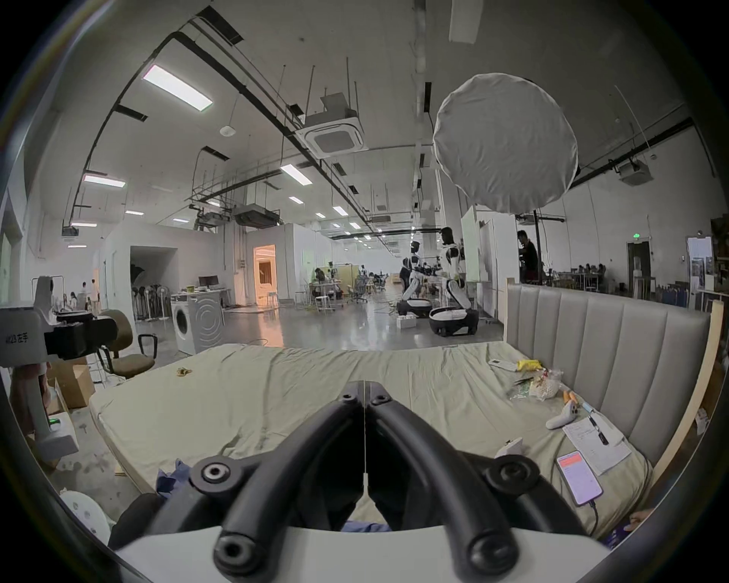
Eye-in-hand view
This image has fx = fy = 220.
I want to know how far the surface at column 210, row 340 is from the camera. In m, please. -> 2.41 m.
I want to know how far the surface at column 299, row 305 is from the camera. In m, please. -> 7.27 m.
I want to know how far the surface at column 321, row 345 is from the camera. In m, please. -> 3.05 m.
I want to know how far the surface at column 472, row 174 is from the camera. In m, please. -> 1.06 m.
